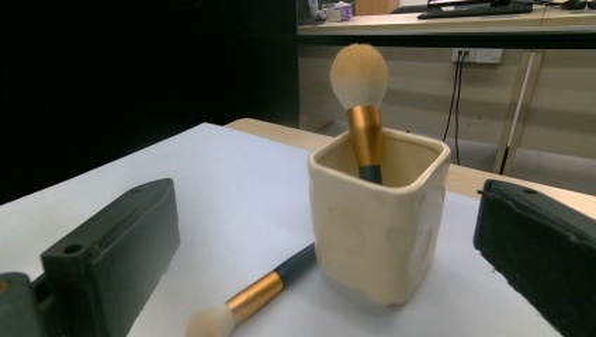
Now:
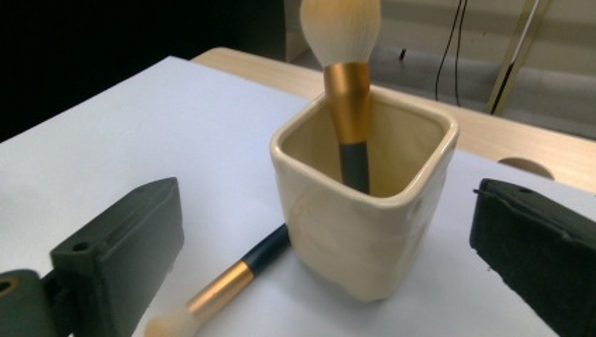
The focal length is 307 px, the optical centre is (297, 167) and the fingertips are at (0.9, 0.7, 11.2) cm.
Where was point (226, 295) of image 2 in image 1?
[259, 300]
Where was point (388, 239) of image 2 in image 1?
[402, 226]
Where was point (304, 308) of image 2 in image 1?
[328, 314]
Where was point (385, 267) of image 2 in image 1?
[401, 258]
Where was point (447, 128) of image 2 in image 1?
[442, 151]
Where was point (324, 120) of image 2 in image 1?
[347, 149]
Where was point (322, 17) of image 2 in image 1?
[347, 73]
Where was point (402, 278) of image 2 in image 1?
[416, 287]
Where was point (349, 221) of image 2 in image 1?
[370, 210]
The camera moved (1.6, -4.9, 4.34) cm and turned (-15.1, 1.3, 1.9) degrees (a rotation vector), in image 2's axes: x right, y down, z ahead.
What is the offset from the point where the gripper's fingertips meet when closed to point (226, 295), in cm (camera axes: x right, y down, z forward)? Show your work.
Same point in image 1: (259, 300)
Lens distortion: small
With the camera's turn undone = (259, 300) rotated by (15.1, -1.3, -1.9) degrees = (258, 213)
Disparity in y = 213 - 295 = -82 px
Pixels from centre = 213 - 167 = 46 px
Depth = (focal length * move down - pixels from centre * move ahead) / disparity = (307 * (-4.9) - 46 * 4.34) / (-82) = (-1504.3 - 199.64) / (-82) = -1703.94 / (-82) = 20.8 cm
Right of the camera = (x - centre x) * depth / focal length = (226 - 297) * 20.8 / 307 = -4.8 cm
Down from the camera = (y - centre y) * depth / focal length = (295 - 167) * 20.8 / 307 = 8.7 cm
From the fingertips = (right, down, depth) - fingertips = (-4.8, 8.7, 20.8) - (0.9, 0.7, 11.2) = (-5.7, 8.0, 9.6) cm
Would closing now pinch that exact spot? no
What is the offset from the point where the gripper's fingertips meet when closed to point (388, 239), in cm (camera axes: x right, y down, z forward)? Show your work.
Same point in image 1: (402, 226)
Lens distortion: small
With the camera's turn undone = (402, 226) rotated by (15.1, -1.3, -1.9) degrees = (393, 141)
Disparity in y = 141 - 239 = -98 px
Pixels from centre = 141 - 167 = -26 px
Depth = (focal length * move down - pixels from centre * move ahead) / disparity = (307 * (-4.9) - (-26) * 4.34) / (-98) = (-1504.3 - (-112.84)) / (-98) = -1391.46 / (-98) = 14.2 cm
Right of the camera = (x - centre x) * depth / focal length = (388 - 297) * 14.2 / 307 = 4.2 cm
Down from the camera = (y - centre y) * depth / focal length = (239 - 167) * 14.2 / 307 = 3.3 cm
From the fingertips = (right, down, depth) - fingertips = (4.2, 3.3, 14.2) - (0.9, 0.7, 11.2) = (3.3, 2.6, 3.0) cm
Would closing now pinch that exact spot? no
